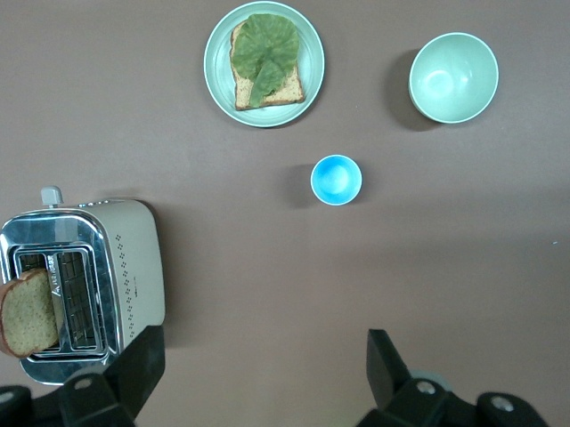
If you stood facing the lens, would the toaster be on your right compared to the bright-inside blue cup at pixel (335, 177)?
yes

Seen from the camera, is the motion right or left when the hand shifts sideways from where the bright-inside blue cup is to where the toaster is?
left

If you faced the camera, which of your ears, right or left, would be farther from the pale green bowl at pixel (454, 73)?
right

Would a line sliding down from the top of the photo reach the toaster before the bright-inside blue cup?
no

